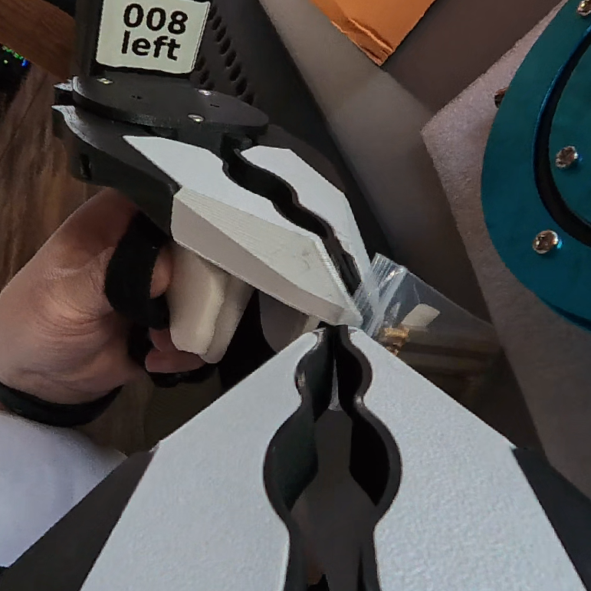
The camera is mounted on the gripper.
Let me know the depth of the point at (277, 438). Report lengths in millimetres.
Maybe 98 millimetres.
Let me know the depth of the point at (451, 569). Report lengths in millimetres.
Maybe 71 millimetres.
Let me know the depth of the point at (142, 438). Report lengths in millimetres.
Maybe 356 millimetres.
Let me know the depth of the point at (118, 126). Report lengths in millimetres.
Maybe 220 millimetres.
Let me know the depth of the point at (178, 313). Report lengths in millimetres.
Maybe 210 millimetres.
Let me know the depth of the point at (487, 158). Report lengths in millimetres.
Maybe 178 millimetres.
